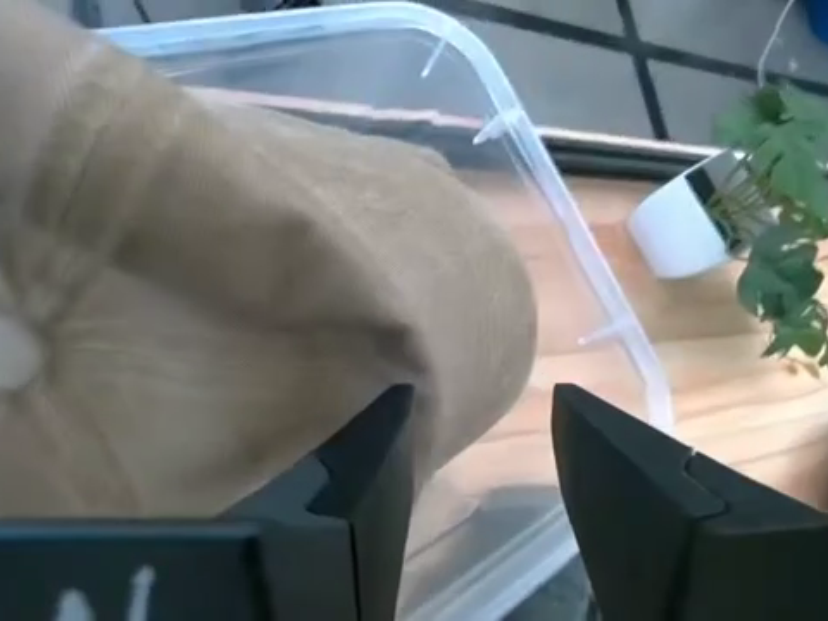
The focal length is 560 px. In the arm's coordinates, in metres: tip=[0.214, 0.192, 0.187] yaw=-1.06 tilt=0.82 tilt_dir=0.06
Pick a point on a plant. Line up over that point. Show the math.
Plant: at (770, 207)
Going straight down, the gripper lands at: (291, 486)
Gap right in the picture ~ 0.248 m
Gap up in the picture ~ 0.158 m
Picture right, in the arm's axes = (cos(yaw), sin(yaw)) = (cos(-1.06), sin(-1.06)) = (0.489, -0.872)
Picture up, in the arm's axes = (-sin(yaw), cos(yaw)) = (0.872, 0.489)
Move = gap right * picture right + gap up * picture up = 0.248 * (0.489, -0.872) + 0.158 * (0.872, 0.489) = (0.259, -0.139) m
Goal = tip + move = (0.214, 0.192) + (0.259, -0.139) = (0.473, 0.053) m
Length of the move = sqrt(0.259**2 + (-0.139)**2) = 0.294 m
Lined up to begin with (within 0.02 m)? 0.294 >= 0.02, so no
